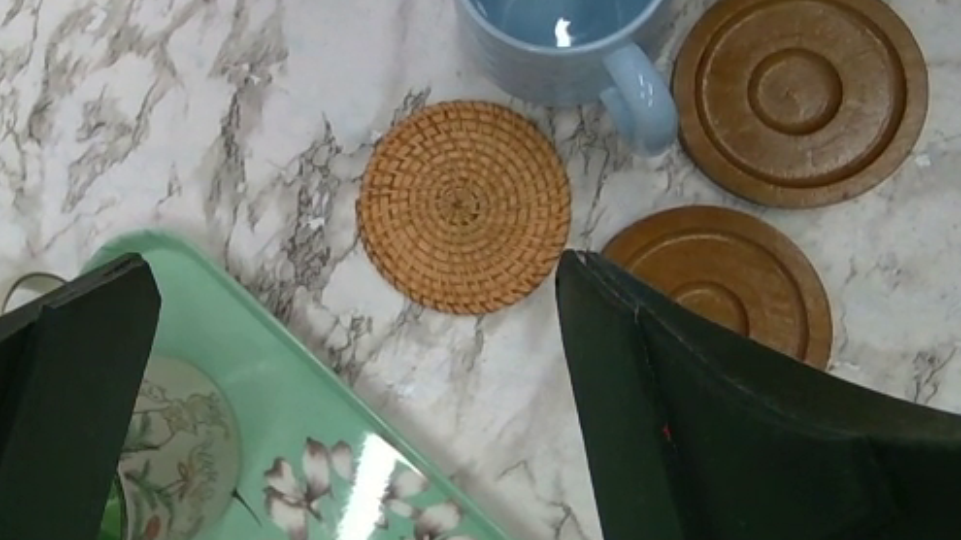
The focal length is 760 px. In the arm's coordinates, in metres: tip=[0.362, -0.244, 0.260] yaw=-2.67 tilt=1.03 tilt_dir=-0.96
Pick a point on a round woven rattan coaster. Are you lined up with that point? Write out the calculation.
Round woven rattan coaster: at (464, 199)
Spot straight below the gripper: (481, 277)
Gap right in the picture ~ -0.007 m
Gap up in the picture ~ 0.039 m
Picture right, in the arm's axes = (cos(yaw), sin(yaw)) = (cos(-2.67), sin(-2.67)) = (-0.891, -0.454)
Picture up, in the arm's axes = (-sin(yaw), cos(yaw)) = (0.454, -0.891)
Move = gap right * picture right + gap up * picture up = -0.007 * (-0.891, -0.454) + 0.039 * (0.454, -0.891) = (0.024, -0.032) m
Goal = tip + move = (0.362, -0.244) + (0.024, -0.032) = (0.386, -0.276) m
Length of the move = sqrt(0.024**2 + (-0.032)**2) = 0.040 m
Lined up (within 0.02 m)? 0.040 >= 0.02, so no
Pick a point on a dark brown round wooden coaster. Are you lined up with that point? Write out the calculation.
Dark brown round wooden coaster: at (719, 261)
Spot straight below the gripper: (481, 277)
Gap right in the picture ~ 0.111 m
Gap up in the picture ~ 0.007 m
Picture right, in the arm's axes = (cos(yaw), sin(yaw)) = (cos(-2.67), sin(-2.67)) = (-0.891, -0.454)
Picture up, in the arm's axes = (-sin(yaw), cos(yaw)) = (0.454, -0.891)
Move = gap right * picture right + gap up * picture up = 0.111 * (-0.891, -0.454) + 0.007 * (0.454, -0.891) = (-0.096, -0.057) m
Goal = tip + move = (0.362, -0.244) + (-0.096, -0.057) = (0.266, -0.301) m
Length of the move = sqrt((-0.096)**2 + (-0.057)**2) = 0.112 m
Lined up (within 0.02 m)? 0.112 >= 0.02, so no
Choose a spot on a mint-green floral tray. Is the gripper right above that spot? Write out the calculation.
Mint-green floral tray: at (352, 539)
Spot straight below the gripper: (481, 277)
Gap right in the picture ~ -0.067 m
Gap up in the picture ~ -0.130 m
Picture right, in the arm's axes = (cos(yaw), sin(yaw)) = (cos(-2.67), sin(-2.67)) = (-0.891, -0.454)
Picture up, in the arm's axes = (-sin(yaw), cos(yaw)) = (0.454, -0.891)
Move = gap right * picture right + gap up * picture up = -0.067 * (-0.891, -0.454) + (-0.130) * (0.454, -0.891) = (0.001, 0.146) m
Goal = tip + move = (0.362, -0.244) + (0.001, 0.146) = (0.363, -0.098) m
Length of the move = sqrt(0.001**2 + 0.146**2) = 0.146 m
Lined up (within 0.02 m)? 0.146 >= 0.02, so no
